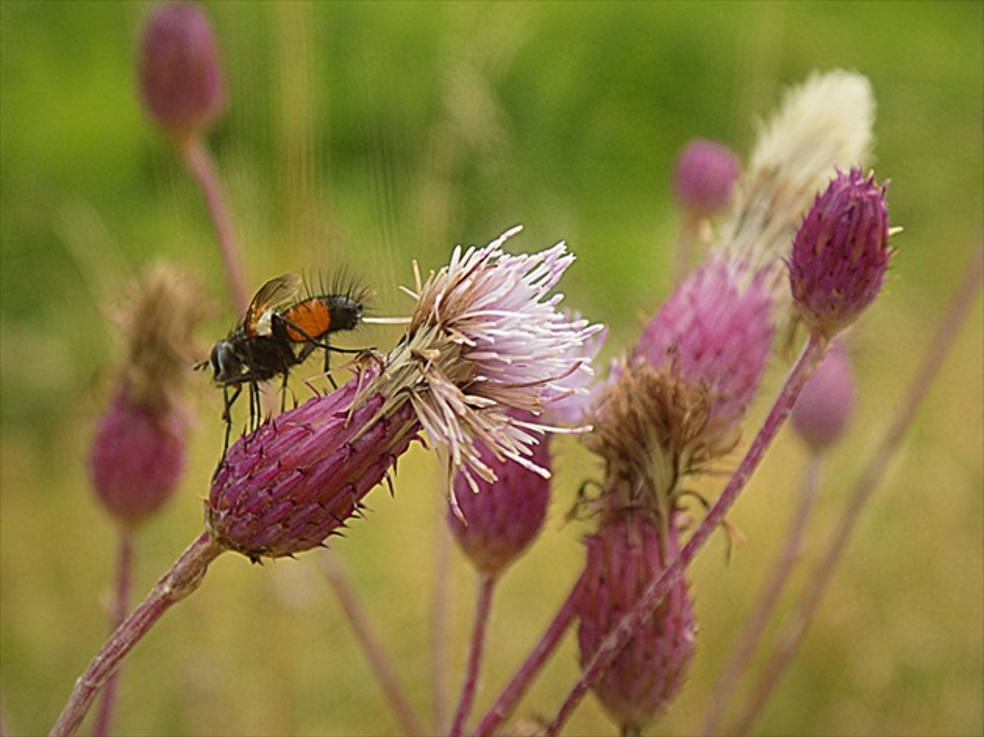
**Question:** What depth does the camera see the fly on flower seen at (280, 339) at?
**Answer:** Roughly 13.6cm from the viewpoint.

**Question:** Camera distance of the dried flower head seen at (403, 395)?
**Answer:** It's about 12.6cm away.

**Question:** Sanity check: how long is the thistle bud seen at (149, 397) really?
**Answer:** around 2.0cm

